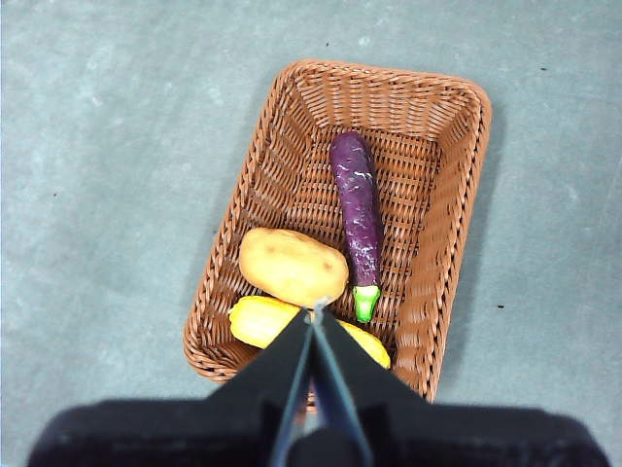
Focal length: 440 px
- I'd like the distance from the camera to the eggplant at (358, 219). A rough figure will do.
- I'd say 37cm.
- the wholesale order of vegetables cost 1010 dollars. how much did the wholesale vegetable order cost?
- it cost 1010 dollars.
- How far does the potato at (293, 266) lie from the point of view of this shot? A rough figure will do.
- I'd say 34cm.
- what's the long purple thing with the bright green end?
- an eggplant
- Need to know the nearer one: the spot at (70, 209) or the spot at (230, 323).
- Should be the spot at (230, 323).
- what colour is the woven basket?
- the basket is brown.
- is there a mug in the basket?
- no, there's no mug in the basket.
